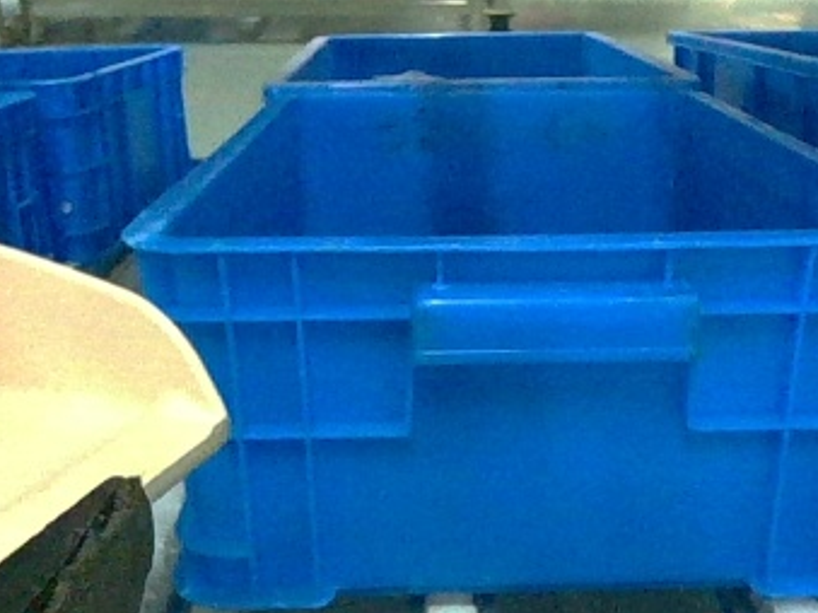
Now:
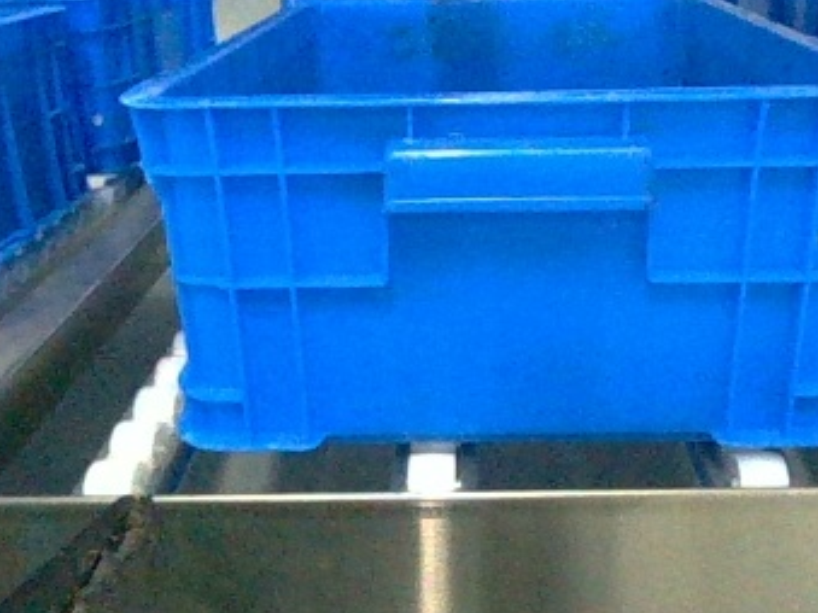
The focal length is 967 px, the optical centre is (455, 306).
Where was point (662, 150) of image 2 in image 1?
[705, 296]
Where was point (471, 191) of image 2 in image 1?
[506, 342]
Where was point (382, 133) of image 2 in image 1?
[408, 278]
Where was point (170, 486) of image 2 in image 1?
out of view
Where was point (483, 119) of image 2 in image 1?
[518, 265]
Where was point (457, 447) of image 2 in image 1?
[475, 598]
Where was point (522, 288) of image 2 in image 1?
[553, 437]
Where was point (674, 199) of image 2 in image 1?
[716, 345]
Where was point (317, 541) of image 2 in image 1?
out of view
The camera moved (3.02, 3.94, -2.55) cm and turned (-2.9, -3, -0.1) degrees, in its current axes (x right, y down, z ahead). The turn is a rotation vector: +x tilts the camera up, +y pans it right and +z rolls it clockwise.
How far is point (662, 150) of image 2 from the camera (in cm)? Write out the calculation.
In image 1: (705, 296)
Lens distortion: small
Without the rotation = (705, 296) rotated by (2.9, 3, 0.1) degrees = (760, 247)
Disparity in x = 760 − 662 = 98 px
Pixels from centre = 760 − 455 = 305 px
Depth = (focal length × move right − pixels from centre × move ahead) / disparity = (967 × 3.02 − 305 × (-2.55)) / 98 = (2920.34 − (-777.75)) / 98 = 3698.09 / 98 = 37.7 cm
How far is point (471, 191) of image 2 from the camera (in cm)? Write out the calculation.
In image 1: (506, 342)
Lens distortion: small
Without the rotation = (506, 342) rotated by (2.9, 3, 0.1) degrees = (557, 293)
Disparity in y = 293 − 191 = 102 px
Pixels from centre = 293 − 306 = -13 px
Depth = (focal length × move down − pixels from centre × move ahead) / disparity = (967 × 3.94 − (-13) × (-2.55)) / 102 = (3809.98 − 33.15) / 102 = 3776.83 / 102 = 37.0 cm
